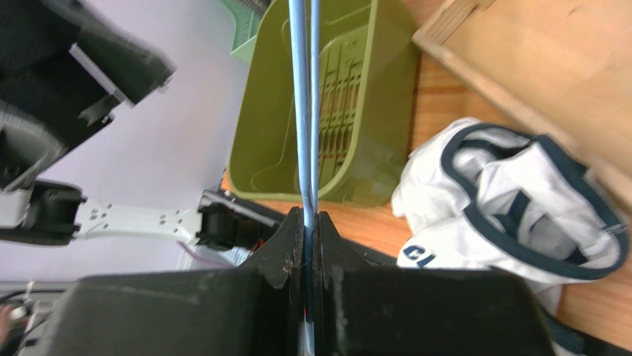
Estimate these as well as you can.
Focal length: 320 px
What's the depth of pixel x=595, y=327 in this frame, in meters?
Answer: about 0.319 meters
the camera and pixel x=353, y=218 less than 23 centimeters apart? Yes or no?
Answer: no
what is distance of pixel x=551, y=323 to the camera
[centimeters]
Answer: about 31.8 centimeters
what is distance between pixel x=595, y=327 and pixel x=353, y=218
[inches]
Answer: about 12.8 inches
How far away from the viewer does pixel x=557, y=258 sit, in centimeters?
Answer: about 32.0 centimeters
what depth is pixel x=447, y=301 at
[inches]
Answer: about 1.3 inches
